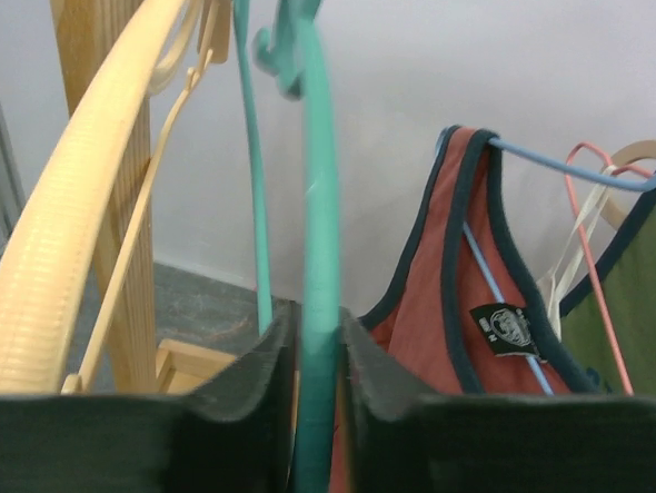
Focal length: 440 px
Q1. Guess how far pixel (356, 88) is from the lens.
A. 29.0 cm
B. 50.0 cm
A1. B. 50.0 cm

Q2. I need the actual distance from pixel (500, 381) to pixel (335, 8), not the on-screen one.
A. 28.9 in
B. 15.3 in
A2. B. 15.3 in

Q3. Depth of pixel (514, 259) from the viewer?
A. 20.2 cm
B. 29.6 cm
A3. B. 29.6 cm

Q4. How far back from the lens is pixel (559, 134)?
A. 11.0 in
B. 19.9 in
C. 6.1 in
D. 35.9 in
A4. B. 19.9 in

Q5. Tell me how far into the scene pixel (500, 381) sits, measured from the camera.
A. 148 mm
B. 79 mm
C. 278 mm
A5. C. 278 mm

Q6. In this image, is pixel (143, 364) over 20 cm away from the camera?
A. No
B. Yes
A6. B. Yes

